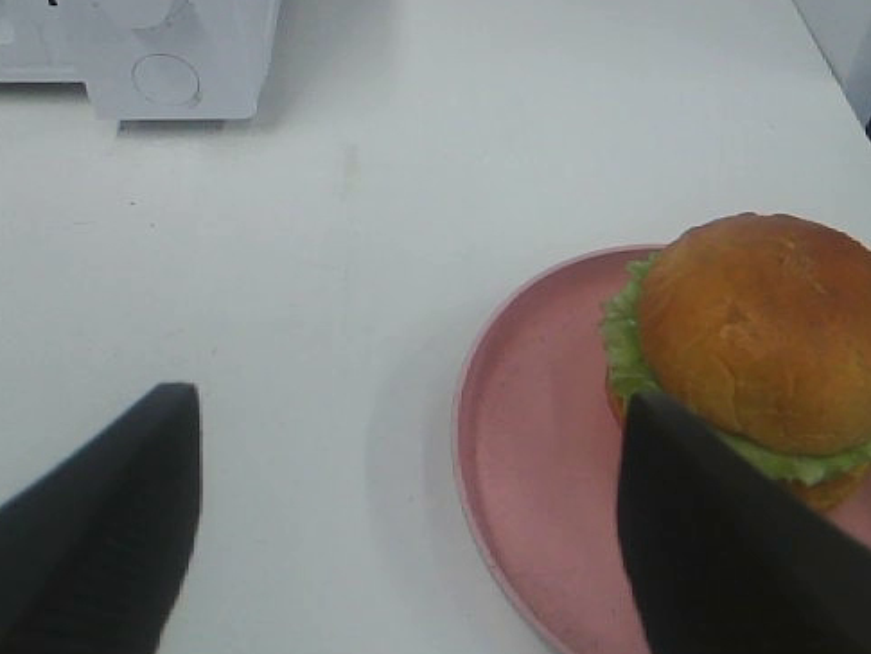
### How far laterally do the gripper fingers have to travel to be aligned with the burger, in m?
0.123m to the right

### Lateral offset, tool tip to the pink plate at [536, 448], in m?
0.051m to the right

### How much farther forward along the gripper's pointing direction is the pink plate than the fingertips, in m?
0.201m

